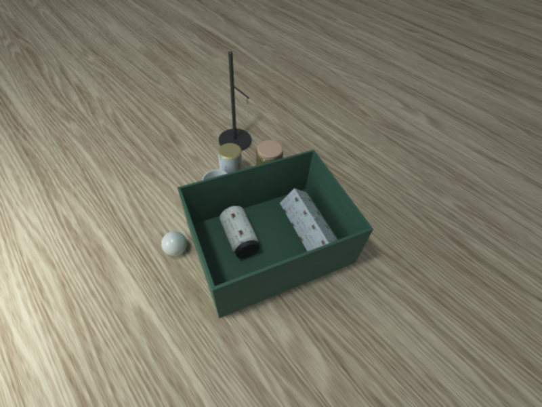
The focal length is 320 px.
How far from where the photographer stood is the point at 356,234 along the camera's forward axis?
2.469 ft

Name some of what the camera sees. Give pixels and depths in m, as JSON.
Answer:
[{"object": "box", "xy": [305, 220], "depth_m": 0.886}, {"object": "ball", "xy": [174, 243], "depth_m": 0.839}, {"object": "can", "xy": [230, 157], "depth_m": 0.979}, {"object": "jar", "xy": [239, 232], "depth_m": 0.852}]

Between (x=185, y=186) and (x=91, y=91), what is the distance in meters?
0.864

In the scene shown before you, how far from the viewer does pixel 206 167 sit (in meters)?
1.099

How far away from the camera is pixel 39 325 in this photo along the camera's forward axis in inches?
29.69

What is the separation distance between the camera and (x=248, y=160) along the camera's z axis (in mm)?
1131

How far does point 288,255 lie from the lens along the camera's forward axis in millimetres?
899

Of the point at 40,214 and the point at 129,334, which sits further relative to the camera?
the point at 40,214

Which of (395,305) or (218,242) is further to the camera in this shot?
(218,242)

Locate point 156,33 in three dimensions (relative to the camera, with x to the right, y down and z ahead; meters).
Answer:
(-0.608, -0.899, 1.688)

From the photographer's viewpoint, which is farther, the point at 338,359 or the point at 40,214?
the point at 40,214

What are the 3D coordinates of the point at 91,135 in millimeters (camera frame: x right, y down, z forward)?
(-662, -251, 1174)

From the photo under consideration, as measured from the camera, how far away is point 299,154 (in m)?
0.914

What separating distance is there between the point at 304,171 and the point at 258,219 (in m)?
0.203

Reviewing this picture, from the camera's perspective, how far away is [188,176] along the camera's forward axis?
1069 millimetres

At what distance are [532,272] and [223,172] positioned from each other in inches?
36.88

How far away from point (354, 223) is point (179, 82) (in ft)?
3.408

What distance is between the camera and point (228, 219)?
882 mm
